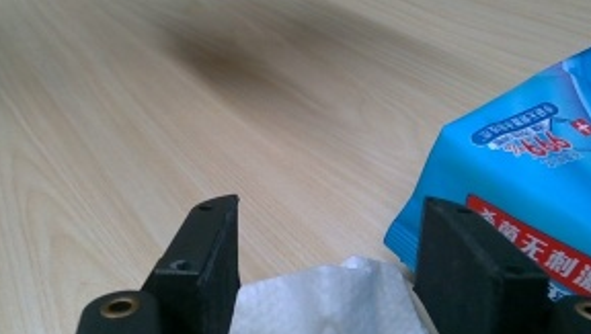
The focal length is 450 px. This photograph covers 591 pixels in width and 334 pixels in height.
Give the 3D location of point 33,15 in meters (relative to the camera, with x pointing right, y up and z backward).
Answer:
(-0.247, 0.143, -0.423)

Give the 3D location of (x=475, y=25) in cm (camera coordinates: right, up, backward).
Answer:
(12.7, 10.0, -32.6)

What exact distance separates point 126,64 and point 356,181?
20.8 cm

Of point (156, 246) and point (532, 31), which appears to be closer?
point (156, 246)

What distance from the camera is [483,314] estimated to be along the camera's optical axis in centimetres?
7.1

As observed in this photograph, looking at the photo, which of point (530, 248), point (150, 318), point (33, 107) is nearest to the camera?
point (150, 318)

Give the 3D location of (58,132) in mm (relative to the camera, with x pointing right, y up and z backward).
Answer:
(-148, 22, -277)

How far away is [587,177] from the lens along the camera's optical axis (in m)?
0.127

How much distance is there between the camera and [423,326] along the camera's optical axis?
0.155 meters

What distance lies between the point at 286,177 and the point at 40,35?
0.960ft

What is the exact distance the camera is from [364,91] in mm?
278

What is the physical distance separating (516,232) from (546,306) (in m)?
0.064

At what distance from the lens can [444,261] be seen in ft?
0.286

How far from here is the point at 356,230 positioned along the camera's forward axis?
198 mm

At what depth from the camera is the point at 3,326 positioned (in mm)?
177

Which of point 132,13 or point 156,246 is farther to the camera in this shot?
point 132,13

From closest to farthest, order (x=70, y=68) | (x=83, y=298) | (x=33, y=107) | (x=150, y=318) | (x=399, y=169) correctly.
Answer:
(x=150, y=318)
(x=83, y=298)
(x=399, y=169)
(x=33, y=107)
(x=70, y=68)

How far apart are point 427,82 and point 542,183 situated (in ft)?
0.538

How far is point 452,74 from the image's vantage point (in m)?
0.282

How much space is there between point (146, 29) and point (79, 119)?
12.3cm

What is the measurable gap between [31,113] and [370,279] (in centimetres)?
26.1

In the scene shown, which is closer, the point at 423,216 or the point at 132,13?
the point at 423,216

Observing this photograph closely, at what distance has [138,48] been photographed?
1.151ft
